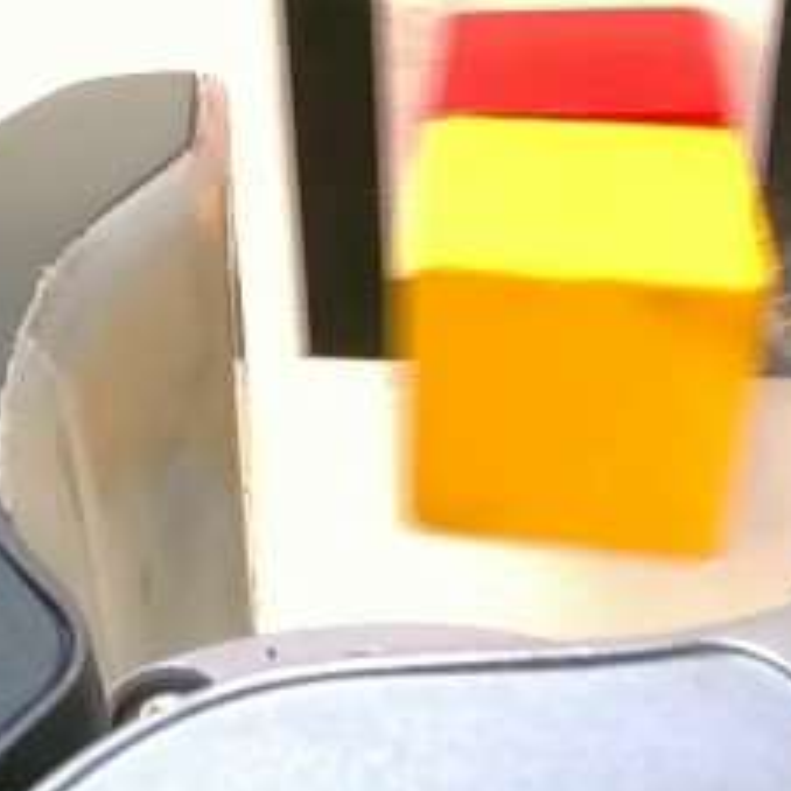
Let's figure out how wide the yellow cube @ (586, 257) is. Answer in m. roughly 0.042 meters
